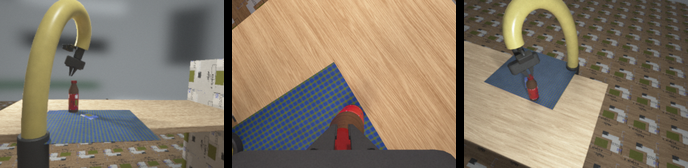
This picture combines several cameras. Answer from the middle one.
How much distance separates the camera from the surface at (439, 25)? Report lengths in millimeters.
Seen from the camera, the surface at (439, 25) lies at a depth of 305 mm.
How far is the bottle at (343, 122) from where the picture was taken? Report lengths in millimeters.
From the lens, the bottle at (343, 122) is about 188 mm away.
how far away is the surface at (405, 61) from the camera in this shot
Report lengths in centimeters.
In camera coordinates, the surface at (405, 61) has a depth of 31.2 cm.
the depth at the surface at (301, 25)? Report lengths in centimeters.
The camera sees the surface at (301, 25) at a depth of 34.8 cm.
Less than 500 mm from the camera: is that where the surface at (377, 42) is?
yes
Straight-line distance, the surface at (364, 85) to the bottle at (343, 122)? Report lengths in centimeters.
Measured point to point, the surface at (364, 85) and the bottle at (343, 122) are 15.1 cm apart.
